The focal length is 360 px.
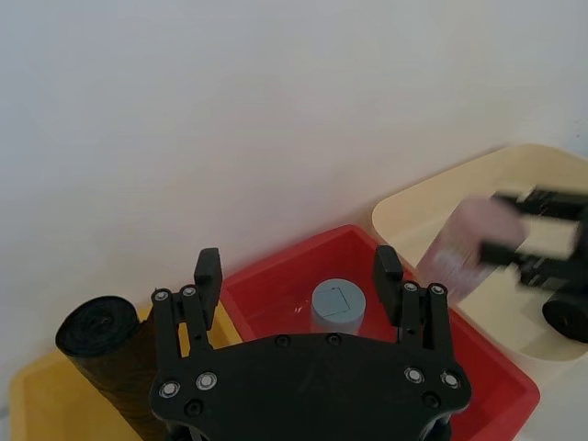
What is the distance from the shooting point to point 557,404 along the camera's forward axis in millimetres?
354

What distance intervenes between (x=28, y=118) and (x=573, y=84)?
2.424 ft

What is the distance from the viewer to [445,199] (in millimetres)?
540

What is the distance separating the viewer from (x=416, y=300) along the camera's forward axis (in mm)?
142

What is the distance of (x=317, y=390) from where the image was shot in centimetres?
9.7

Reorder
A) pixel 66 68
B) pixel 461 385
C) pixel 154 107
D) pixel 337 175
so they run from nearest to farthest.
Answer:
1. pixel 461 385
2. pixel 66 68
3. pixel 154 107
4. pixel 337 175

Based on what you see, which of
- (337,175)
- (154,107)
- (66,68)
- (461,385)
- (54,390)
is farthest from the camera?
(337,175)

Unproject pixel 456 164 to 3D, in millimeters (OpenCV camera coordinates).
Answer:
(242, -85, 535)

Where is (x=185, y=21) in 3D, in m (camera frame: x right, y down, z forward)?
(-0.074, -0.137, 0.245)

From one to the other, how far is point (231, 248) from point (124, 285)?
0.107 m

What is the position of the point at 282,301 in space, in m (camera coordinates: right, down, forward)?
(-0.013, 0.094, 0.426)

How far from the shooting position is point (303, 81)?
32.2cm

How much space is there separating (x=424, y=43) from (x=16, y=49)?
352 millimetres

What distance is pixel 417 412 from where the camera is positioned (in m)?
0.091

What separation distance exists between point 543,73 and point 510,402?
472 millimetres

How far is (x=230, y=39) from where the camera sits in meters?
0.267

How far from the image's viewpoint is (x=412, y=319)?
13.5 centimetres

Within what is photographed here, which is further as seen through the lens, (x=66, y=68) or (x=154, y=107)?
(x=154, y=107)

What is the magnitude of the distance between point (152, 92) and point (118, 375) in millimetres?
189

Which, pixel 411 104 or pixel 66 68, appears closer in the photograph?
pixel 66 68

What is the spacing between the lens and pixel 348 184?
433mm

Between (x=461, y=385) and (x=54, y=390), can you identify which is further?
(x=54, y=390)

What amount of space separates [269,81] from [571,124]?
25.46 inches
